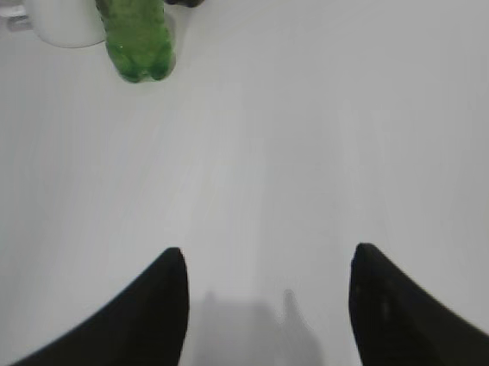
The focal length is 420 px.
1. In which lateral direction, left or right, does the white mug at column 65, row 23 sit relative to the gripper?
That's left.
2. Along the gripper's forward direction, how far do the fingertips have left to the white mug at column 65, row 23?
I'd say 32.4 cm.
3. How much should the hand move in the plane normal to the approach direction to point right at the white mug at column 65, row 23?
The gripper should go 18.2 cm left and 5.1 cm up.
